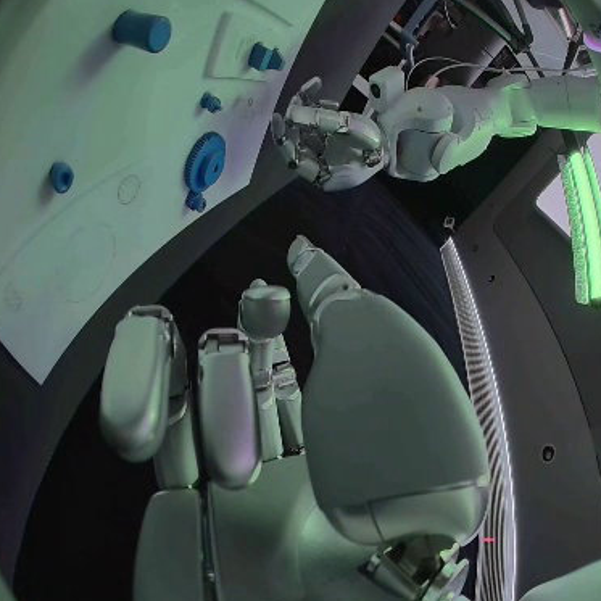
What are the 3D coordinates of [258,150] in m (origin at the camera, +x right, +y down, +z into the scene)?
(-0.076, -0.211, 0.350)

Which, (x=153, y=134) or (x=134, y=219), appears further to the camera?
(x=134, y=219)

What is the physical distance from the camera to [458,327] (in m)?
1.988

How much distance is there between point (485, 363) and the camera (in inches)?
60.95

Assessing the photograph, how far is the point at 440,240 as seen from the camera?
9.982 ft

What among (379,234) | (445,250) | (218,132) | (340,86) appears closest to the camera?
(218,132)

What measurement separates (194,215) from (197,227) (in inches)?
1.59

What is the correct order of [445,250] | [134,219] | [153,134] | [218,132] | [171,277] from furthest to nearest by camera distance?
1. [445,250]
2. [171,277]
3. [218,132]
4. [134,219]
5. [153,134]

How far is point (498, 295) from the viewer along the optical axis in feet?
5.629

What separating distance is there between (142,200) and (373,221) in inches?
66.78

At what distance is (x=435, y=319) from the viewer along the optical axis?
163.4 cm

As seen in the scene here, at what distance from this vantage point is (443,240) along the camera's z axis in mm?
3047

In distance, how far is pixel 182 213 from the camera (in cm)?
25.1

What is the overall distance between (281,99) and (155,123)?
0.233 m

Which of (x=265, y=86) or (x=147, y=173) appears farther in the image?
(x=265, y=86)

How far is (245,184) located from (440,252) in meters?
3.500

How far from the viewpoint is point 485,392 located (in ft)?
4.487

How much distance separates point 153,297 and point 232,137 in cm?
21.3

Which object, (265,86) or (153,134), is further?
(265,86)

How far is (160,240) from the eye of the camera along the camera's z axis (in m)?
0.233

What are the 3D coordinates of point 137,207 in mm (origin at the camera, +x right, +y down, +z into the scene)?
(-156, -74, 171)

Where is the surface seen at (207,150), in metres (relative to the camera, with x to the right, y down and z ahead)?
(-0.104, -0.133, 0.211)
